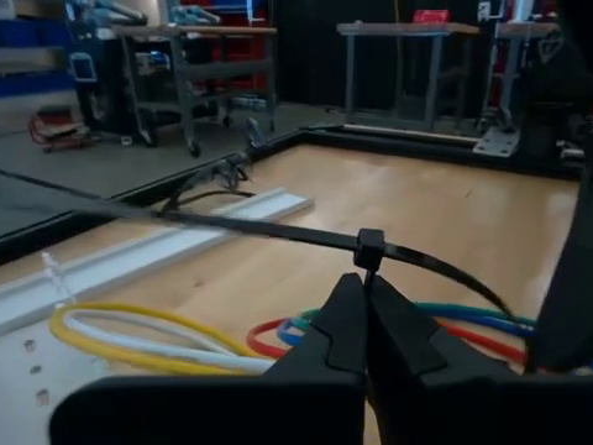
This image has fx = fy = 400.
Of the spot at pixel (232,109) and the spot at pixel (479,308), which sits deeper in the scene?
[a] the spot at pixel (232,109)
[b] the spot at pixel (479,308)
[a]
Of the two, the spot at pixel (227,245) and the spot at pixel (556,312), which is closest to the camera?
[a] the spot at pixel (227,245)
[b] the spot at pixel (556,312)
[b]
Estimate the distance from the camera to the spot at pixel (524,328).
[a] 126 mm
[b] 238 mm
[b]
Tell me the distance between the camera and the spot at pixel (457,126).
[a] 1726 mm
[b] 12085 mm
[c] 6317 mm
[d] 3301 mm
[d]
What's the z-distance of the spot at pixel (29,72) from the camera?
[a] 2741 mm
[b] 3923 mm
[b]
